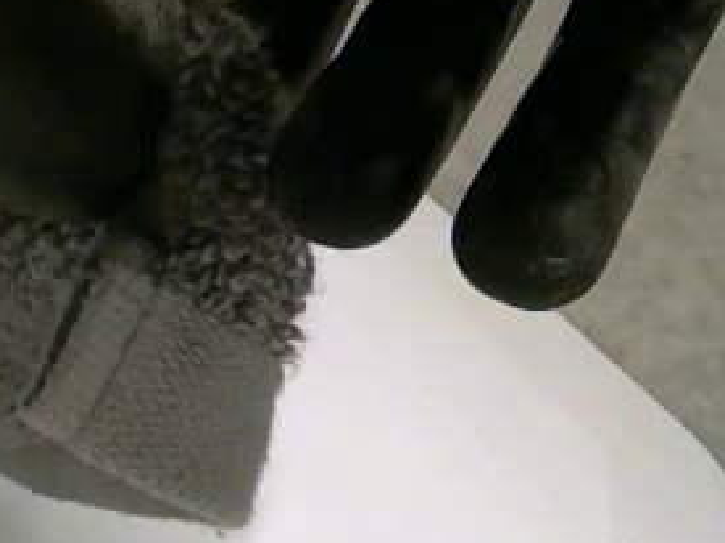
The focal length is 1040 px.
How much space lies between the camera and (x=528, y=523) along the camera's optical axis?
1.301 ft

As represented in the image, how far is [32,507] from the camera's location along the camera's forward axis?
210mm

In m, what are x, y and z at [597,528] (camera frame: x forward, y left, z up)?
(0.445, -0.096, -0.107)

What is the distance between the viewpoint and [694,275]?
68.7 centimetres

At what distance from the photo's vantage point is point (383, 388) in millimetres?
392

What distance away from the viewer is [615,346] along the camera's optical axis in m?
0.707

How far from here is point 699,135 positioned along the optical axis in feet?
2.180

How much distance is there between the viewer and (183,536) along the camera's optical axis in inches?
9.47

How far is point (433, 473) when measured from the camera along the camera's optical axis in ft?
1.200

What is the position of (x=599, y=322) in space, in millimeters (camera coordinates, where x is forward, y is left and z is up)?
(705, -152, -34)

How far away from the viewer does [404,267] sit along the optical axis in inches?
20.93
